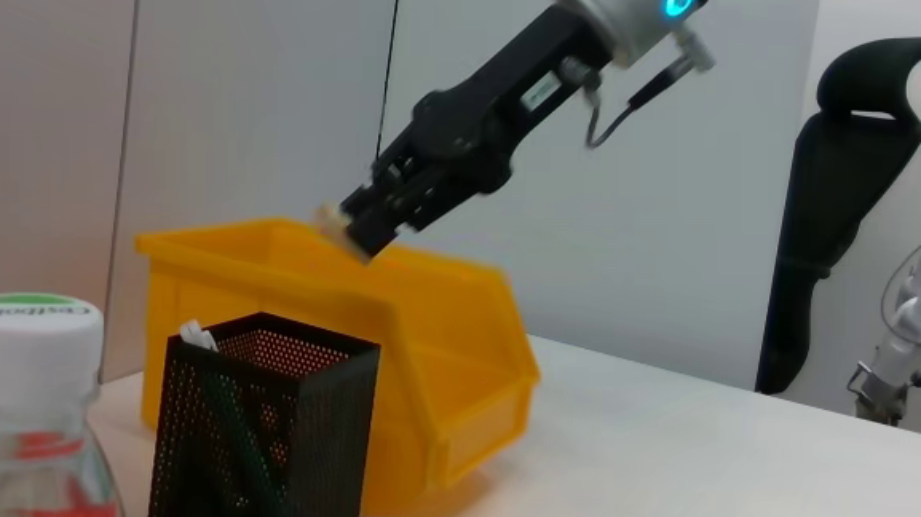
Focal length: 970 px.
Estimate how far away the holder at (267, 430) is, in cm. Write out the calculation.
Actual size: about 9.6 cm
Opposite edges: (159, 421), (367, 443)
Apparent size = sqrt((367 - 159)^2 + (443 - 421)^2) = 209 px
Distance from the camera = focal length * actual size / apparent size = 970 * 9.6 / 209 = 44.6 cm
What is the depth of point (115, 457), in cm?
56.3
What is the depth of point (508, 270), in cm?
98.3
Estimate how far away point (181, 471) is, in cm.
43.0
